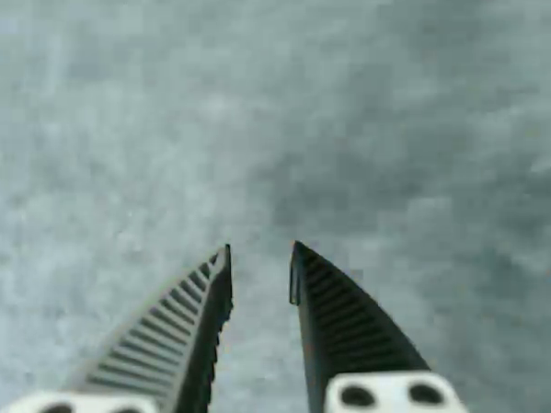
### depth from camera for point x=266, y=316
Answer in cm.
Around 16.4 cm.

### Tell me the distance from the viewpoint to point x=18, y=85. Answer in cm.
Point x=18, y=85 sits about 15.9 cm away.

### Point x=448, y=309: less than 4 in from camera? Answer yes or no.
No

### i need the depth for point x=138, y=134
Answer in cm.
It's roughly 15.9 cm from the lens.

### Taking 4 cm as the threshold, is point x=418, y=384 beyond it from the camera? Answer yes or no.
Yes

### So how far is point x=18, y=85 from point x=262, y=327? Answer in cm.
Close to 13.3 cm.

